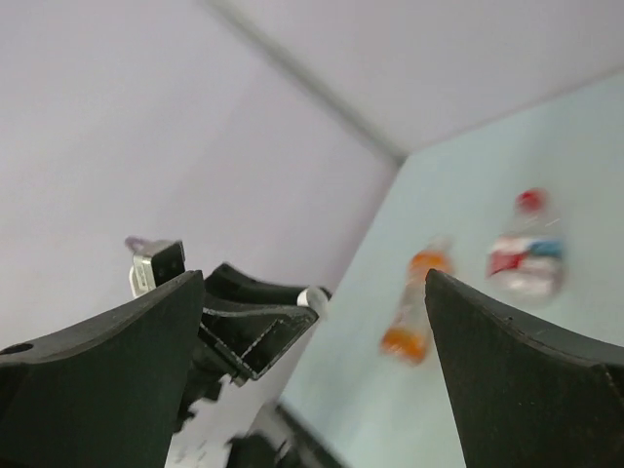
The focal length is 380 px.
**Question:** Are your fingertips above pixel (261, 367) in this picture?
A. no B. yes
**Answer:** B.

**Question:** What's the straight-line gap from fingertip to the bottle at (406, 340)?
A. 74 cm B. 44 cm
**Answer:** B.

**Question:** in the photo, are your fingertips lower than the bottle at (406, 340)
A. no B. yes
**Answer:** A.

